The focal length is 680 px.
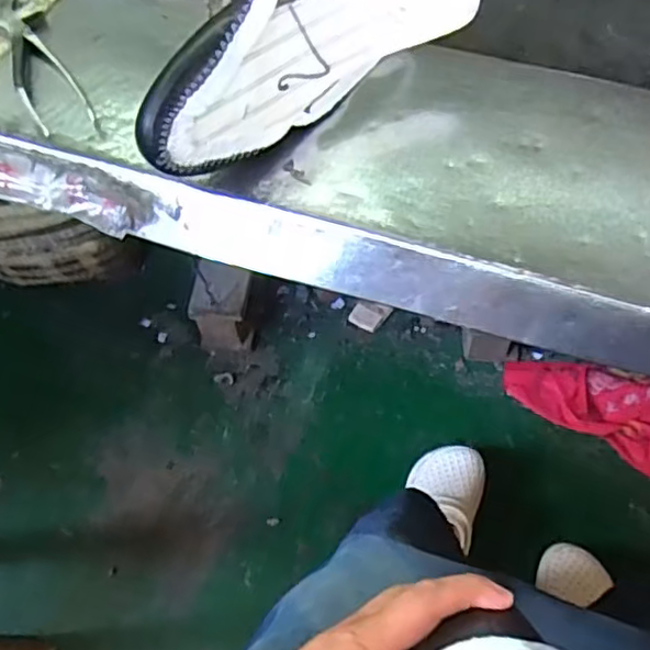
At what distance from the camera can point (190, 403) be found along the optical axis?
1.21 meters

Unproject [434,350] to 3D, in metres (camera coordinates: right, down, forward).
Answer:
(0.199, 0.047, 1.234)

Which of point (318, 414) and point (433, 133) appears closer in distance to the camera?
point (433, 133)

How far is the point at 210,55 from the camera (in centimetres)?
45.0

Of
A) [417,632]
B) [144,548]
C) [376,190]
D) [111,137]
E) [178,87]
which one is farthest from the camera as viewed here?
[144,548]

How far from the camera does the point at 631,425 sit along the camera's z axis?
111.3 cm

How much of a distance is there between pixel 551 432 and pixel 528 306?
2.485 feet

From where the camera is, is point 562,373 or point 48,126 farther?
point 562,373

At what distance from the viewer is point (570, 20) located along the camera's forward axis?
25.98 inches

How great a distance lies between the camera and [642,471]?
1.08 metres

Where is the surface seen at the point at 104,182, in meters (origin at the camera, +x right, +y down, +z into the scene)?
(-0.168, -0.109, 0.530)

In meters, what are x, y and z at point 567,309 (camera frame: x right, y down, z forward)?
(0.159, -0.010, 0.441)

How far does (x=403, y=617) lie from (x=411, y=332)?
947mm

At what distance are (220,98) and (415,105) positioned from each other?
0.553ft

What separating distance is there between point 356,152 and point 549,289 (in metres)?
0.18

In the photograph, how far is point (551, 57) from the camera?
626 mm

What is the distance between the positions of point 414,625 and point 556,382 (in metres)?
0.93

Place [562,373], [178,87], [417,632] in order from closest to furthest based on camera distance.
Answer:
[417,632] → [178,87] → [562,373]

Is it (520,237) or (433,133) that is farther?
(433,133)

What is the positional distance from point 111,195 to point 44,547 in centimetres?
78.5

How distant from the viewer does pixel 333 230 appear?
485 mm

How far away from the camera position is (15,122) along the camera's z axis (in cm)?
57.0

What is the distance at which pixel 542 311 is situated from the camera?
0.45 metres
